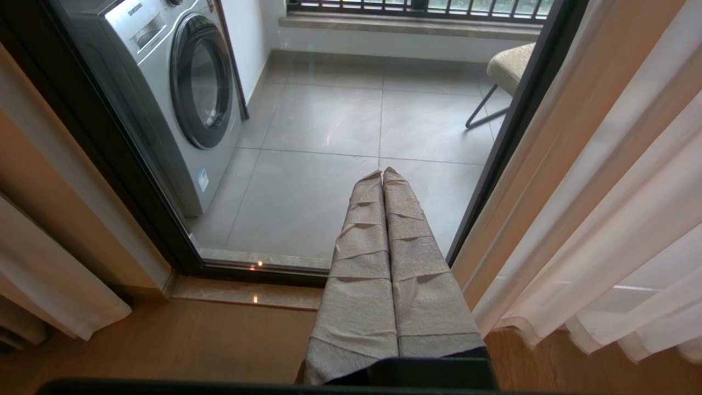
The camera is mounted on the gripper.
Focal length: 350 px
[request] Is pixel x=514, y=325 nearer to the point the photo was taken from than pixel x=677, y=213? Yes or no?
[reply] No.
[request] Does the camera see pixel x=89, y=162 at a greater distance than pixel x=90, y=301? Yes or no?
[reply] No.
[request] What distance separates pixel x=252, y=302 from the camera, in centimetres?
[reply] 120.9
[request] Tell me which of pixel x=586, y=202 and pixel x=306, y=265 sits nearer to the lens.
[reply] pixel x=586, y=202
